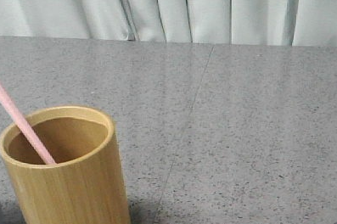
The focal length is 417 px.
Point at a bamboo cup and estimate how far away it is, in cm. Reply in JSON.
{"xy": [73, 191], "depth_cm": 29.5}
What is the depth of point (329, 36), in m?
0.723
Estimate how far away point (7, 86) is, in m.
0.654
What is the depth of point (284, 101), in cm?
58.7
